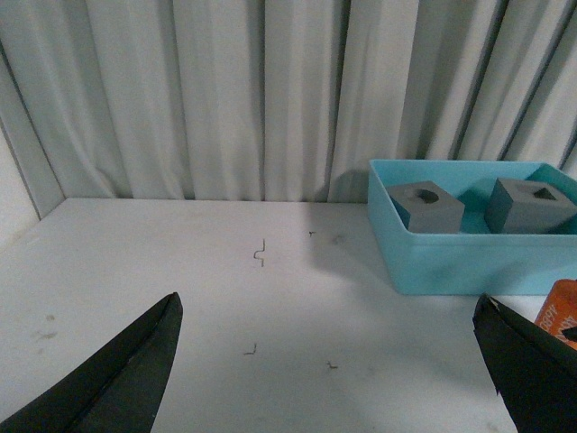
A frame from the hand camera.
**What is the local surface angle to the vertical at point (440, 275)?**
About 5 deg.

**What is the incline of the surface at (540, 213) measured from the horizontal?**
About 88 deg.

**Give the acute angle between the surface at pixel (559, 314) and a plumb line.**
About 4 deg.

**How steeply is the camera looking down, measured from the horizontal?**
About 31 deg.

